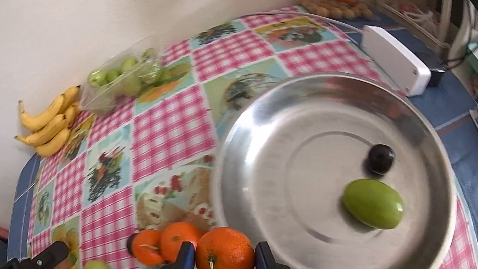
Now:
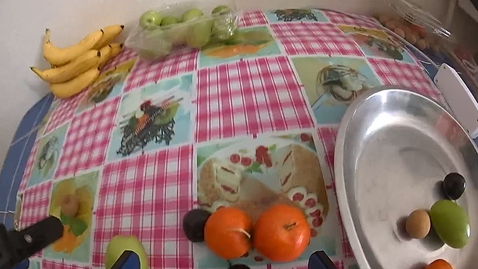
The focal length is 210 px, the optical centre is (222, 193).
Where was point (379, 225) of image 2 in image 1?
[280, 222]
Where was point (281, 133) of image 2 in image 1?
[189, 161]
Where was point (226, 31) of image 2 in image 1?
[150, 76]
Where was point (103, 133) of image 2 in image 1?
[78, 185]
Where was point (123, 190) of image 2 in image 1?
[95, 227]
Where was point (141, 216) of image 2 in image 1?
[107, 244]
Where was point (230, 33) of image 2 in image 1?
[154, 76]
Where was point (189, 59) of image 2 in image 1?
[128, 108]
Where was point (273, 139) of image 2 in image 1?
[183, 167]
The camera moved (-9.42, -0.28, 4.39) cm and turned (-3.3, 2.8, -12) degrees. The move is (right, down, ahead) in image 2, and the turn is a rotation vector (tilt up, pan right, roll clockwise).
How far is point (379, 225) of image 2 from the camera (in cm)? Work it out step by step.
Same point in image 1: (280, 222)
Lens distortion: too large to triangulate
Depth ≈ 13.7 cm
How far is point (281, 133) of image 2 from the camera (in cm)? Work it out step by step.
Same point in image 1: (189, 161)
Lens distortion: small
With the camera's turn undone = (189, 161) rotated by (3.3, -2.8, 12) degrees = (187, 141)
Disparity in x = 187 - 281 = -94 px
Pixels from centre = 187 - 222 = -35 px
Depth = (focal length × move right - pixels from centre × move ahead) / disparity = (210 × (-9.42) - (-35) × 4.39) / (-94) = (-1978.2 - (-153.65)) / (-94) = -1824.55 / (-94) = 19.4 cm
